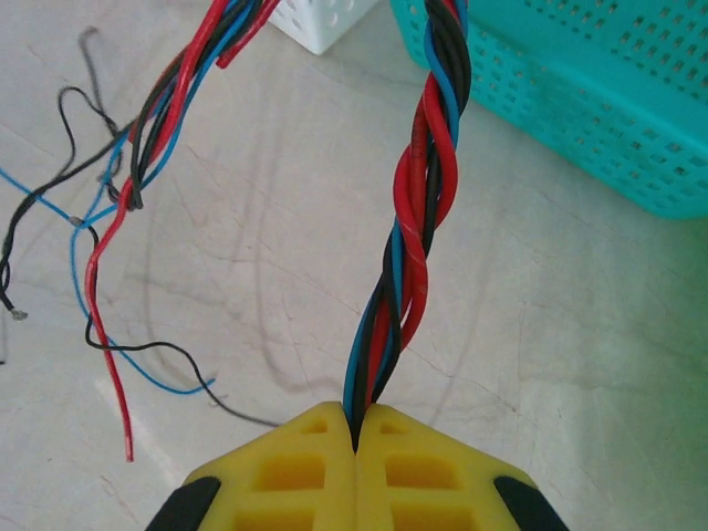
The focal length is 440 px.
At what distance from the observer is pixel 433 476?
0.072 m

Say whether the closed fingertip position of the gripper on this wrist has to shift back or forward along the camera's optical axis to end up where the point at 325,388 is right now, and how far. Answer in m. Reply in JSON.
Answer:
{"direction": "forward", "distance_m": 0.143}

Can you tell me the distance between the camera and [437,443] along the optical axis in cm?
7.4

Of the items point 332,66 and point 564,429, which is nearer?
point 564,429

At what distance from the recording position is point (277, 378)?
0.239m

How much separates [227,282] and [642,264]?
0.235 metres

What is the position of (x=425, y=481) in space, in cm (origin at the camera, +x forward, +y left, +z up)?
(7.3, -1.3, -3.6)

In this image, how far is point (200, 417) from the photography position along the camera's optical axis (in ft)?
0.776

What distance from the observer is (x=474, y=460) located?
0.068 meters

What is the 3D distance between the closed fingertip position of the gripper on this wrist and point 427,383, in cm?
14.8

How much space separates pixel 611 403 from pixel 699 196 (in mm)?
109

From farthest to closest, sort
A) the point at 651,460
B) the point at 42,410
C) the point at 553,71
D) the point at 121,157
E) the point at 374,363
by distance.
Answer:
1. the point at 121,157
2. the point at 42,410
3. the point at 651,460
4. the point at 553,71
5. the point at 374,363

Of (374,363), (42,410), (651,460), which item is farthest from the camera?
(42,410)

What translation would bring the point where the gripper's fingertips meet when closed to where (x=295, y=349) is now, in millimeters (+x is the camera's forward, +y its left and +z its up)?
(149, 31, -11)

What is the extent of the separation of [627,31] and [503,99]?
0.371 feet

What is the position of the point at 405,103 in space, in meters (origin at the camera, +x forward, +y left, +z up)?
(0.276, -0.036, 0.104)

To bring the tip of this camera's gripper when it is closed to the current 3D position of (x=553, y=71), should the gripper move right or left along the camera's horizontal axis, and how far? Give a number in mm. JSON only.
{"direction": "right", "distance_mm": 76}

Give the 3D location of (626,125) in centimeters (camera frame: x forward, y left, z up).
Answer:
(18.3, -11.8, 6.0)

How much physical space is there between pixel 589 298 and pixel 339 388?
0.146 m

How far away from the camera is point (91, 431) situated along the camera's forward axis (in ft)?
0.782

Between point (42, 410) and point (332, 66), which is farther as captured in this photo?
point (332, 66)

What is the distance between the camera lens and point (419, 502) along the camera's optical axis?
0.193 ft

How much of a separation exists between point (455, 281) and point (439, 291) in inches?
0.41

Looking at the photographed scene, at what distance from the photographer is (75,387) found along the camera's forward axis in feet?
0.804

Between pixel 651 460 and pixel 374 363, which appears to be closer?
pixel 374 363

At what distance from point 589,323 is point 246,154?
0.224 meters

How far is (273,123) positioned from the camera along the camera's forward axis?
27.9 cm
